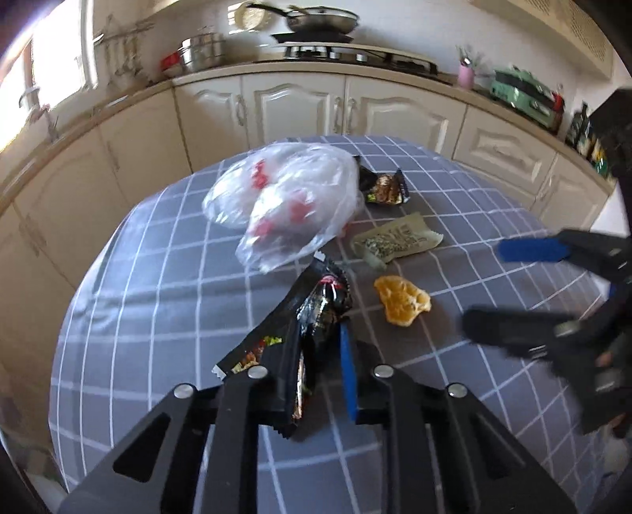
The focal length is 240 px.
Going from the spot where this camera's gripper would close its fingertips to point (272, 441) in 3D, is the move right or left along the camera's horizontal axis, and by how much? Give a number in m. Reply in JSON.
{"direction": "left", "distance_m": 0.022}

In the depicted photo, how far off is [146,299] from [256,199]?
107 mm

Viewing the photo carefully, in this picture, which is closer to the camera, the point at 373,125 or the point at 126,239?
the point at 126,239

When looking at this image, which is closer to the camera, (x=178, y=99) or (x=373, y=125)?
(x=373, y=125)

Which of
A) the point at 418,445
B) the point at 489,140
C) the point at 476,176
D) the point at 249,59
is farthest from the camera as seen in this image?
the point at 249,59

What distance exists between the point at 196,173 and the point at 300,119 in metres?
0.704

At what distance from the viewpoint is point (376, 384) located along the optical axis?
0.073 meters

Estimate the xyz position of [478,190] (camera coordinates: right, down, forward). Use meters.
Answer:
(0.196, -0.090, 0.241)

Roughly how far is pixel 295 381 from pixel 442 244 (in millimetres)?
161

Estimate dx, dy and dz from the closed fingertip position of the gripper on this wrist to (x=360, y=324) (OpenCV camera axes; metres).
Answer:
(0.025, 0.000, 0.007)

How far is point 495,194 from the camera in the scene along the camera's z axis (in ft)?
0.787

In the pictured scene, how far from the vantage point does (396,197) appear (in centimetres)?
20.3

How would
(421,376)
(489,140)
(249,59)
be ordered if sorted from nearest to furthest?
(421,376), (489,140), (249,59)

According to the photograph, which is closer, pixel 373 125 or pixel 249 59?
pixel 373 125

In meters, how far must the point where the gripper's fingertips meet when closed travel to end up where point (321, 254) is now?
0.043

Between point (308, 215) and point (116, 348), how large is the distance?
0.519 ft

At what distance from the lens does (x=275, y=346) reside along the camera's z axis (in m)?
0.094

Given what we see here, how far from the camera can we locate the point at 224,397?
6.2 cm

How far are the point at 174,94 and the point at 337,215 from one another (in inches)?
48.03

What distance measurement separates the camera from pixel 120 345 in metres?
0.116

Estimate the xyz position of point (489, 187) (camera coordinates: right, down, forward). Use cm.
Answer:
(22.4, -10.0, 24.9)

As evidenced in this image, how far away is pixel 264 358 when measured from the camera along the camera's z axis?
0.088 meters

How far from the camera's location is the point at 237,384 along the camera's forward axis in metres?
0.068

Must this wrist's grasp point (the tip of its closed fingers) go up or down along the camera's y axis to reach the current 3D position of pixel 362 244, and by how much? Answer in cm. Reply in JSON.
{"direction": "up", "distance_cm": 4.8}

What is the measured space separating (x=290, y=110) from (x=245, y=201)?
0.812m

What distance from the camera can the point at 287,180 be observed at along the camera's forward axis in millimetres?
156

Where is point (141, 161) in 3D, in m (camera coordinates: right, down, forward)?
(-0.773, -0.448, 0.788)
